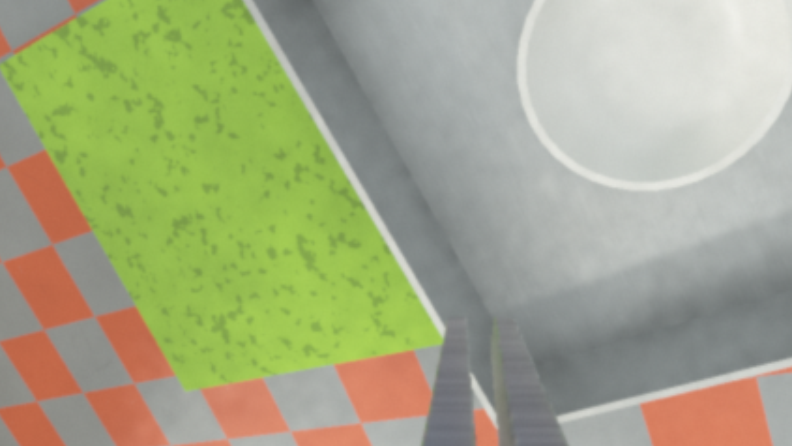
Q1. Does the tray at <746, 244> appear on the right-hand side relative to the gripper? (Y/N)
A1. Y

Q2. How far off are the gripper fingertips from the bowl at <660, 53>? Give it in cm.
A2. 14.9 cm

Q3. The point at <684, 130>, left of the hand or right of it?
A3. Right

